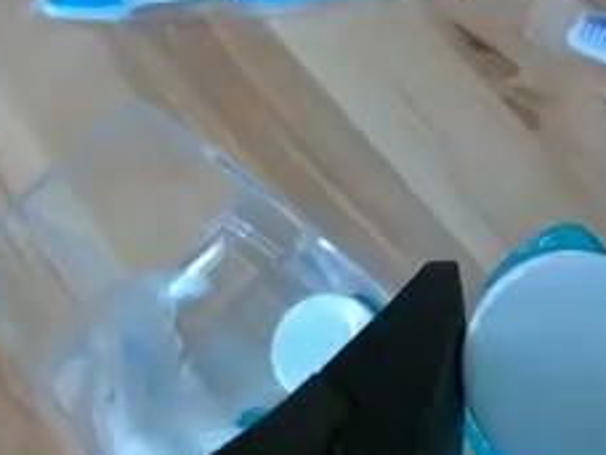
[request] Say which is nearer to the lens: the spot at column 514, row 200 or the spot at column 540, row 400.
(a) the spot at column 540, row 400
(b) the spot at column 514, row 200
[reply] (a) the spot at column 540, row 400
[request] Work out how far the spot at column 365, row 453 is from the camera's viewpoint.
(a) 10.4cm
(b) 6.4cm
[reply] (b) 6.4cm
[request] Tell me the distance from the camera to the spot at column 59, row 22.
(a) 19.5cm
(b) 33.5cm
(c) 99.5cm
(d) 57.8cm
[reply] (b) 33.5cm
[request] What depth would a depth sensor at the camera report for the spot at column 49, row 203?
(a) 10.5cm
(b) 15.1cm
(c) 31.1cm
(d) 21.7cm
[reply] (c) 31.1cm
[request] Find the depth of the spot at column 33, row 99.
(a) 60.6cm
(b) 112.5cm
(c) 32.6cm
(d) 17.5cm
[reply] (c) 32.6cm
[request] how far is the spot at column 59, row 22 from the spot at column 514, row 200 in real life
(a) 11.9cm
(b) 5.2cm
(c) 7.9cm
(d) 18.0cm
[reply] (d) 18.0cm
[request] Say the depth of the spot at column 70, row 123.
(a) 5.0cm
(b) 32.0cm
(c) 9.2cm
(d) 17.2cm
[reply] (b) 32.0cm
